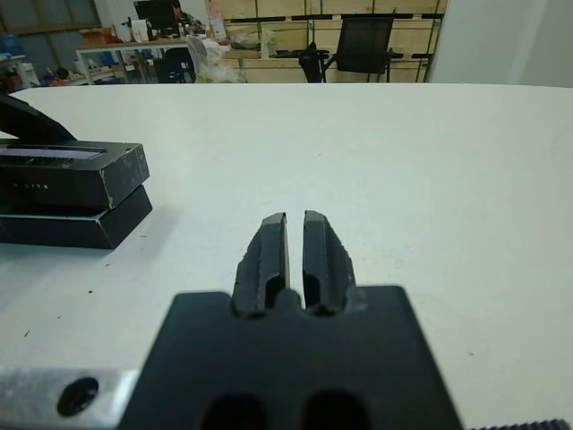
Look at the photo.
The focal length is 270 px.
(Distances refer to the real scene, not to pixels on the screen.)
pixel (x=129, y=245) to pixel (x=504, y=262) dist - 23 centimetres
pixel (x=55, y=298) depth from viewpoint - 14 centimetres
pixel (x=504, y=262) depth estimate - 16 centimetres
